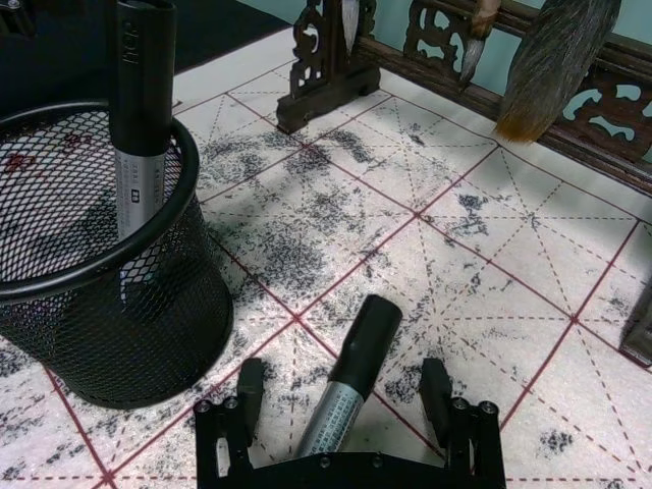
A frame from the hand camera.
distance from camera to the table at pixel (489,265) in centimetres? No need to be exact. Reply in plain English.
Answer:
In this image, the depth of the table at pixel (489,265) is roughly 22cm.
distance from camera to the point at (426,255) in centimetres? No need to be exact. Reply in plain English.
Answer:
In this image, the depth of the point at (426,255) is roughly 22cm.
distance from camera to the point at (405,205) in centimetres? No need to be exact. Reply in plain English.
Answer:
In this image, the depth of the point at (405,205) is roughly 24cm.
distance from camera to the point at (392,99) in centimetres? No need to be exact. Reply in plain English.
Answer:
In this image, the depth of the point at (392,99) is roughly 32cm.
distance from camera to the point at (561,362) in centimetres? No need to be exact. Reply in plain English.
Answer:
In this image, the depth of the point at (561,362) is roughly 18cm.
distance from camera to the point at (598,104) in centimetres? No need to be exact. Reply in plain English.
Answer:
In this image, the depth of the point at (598,104) is roughly 18cm.
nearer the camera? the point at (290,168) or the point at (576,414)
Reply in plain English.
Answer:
Between the point at (576,414) and the point at (290,168), the nearer to the camera turns out to be the point at (576,414).
